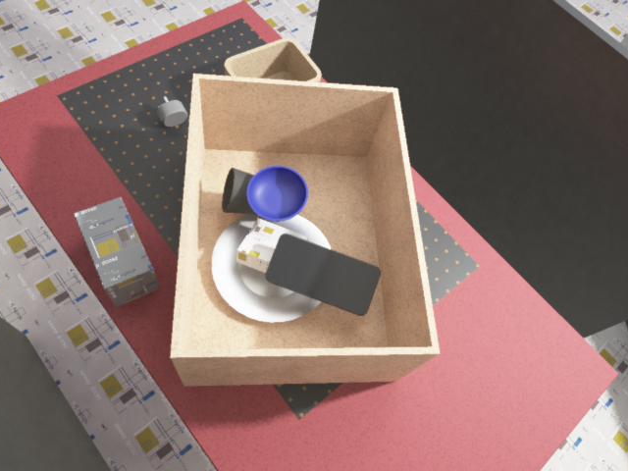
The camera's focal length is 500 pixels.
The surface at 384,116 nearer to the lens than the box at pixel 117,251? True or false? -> False
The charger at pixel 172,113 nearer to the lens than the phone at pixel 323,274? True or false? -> False
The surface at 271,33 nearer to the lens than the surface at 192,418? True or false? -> False
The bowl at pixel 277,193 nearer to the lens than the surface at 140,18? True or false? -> True
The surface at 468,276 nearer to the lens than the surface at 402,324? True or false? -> False
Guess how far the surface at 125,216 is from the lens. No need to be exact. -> 69cm
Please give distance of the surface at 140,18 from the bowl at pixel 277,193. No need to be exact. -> 181cm
